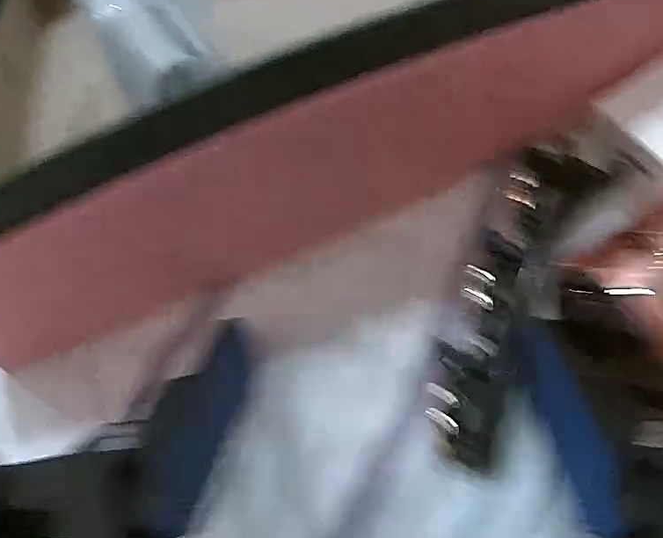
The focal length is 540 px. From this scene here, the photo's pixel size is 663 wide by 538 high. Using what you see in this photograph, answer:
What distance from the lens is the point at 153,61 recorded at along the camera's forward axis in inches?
5.23

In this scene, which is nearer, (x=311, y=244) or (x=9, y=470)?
(x=9, y=470)

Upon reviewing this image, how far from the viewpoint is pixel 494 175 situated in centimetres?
14.6

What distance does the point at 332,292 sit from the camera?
13.7cm

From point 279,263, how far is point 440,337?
0.047 meters

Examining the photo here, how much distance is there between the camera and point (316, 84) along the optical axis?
0.106m

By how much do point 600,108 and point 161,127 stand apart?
0.111 meters

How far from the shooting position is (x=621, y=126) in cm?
12.5

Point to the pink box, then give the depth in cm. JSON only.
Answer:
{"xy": [219, 199], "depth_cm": 12.1}

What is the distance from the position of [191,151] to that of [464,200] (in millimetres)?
75

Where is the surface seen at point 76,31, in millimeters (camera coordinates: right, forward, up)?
(-136, 240, 117)

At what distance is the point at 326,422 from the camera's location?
120 millimetres

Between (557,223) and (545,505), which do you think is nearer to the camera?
(545,505)

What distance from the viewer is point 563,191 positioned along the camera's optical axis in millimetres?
132

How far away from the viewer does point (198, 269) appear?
5.35 inches

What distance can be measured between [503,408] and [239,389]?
57 millimetres

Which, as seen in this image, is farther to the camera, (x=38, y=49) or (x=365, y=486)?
(x=38, y=49)

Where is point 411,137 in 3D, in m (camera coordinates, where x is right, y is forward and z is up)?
(0.019, 0.126, 0.031)
